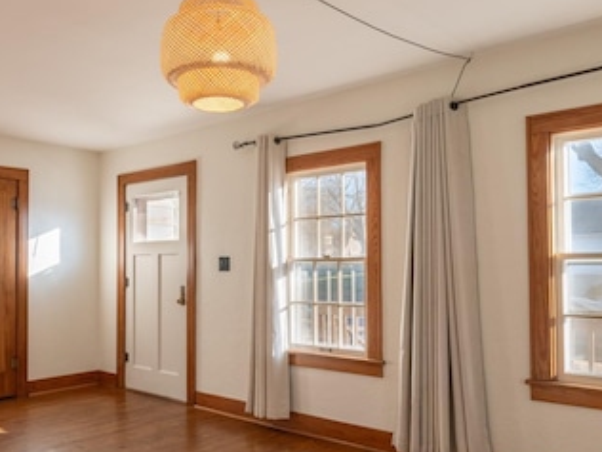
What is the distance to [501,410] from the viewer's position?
12.5ft

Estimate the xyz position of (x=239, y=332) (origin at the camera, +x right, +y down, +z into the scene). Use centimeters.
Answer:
(-58, 97, 513)

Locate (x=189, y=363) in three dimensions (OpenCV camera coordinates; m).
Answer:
(-1.10, 1.34, 5.45)

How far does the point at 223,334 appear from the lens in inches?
206

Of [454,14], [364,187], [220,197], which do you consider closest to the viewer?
[454,14]

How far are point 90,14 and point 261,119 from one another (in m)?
2.23

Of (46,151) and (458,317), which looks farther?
(46,151)

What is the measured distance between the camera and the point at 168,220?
5.86 meters

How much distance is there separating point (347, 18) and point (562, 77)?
1348mm

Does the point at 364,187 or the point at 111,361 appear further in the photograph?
the point at 111,361

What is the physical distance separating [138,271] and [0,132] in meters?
1.98

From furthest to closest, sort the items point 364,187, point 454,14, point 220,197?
point 220,197, point 364,187, point 454,14

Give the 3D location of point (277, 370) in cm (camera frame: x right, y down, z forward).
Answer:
(-22, 117, 463)

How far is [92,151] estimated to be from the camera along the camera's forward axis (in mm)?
6423

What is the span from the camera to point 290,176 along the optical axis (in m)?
4.94

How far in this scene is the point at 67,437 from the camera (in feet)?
13.8

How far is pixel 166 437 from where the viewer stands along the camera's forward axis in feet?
14.2

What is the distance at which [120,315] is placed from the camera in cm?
612

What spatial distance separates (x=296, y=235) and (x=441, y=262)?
4.46 feet

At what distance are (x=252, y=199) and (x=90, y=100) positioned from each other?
63.4 inches

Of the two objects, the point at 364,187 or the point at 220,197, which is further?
the point at 220,197

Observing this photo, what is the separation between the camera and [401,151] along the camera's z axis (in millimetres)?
4303

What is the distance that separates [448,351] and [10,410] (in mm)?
3910
